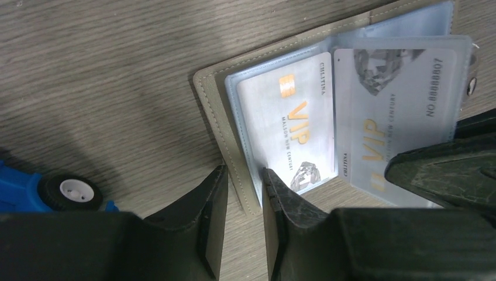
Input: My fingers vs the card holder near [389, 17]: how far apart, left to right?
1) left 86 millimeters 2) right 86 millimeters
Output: 2
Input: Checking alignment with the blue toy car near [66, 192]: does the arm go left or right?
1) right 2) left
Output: 2
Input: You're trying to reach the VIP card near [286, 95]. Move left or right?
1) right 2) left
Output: 1
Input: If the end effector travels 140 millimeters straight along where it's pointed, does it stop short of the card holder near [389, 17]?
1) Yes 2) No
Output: 2
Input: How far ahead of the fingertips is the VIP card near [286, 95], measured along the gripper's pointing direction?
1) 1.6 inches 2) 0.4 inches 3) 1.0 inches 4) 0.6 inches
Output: 3
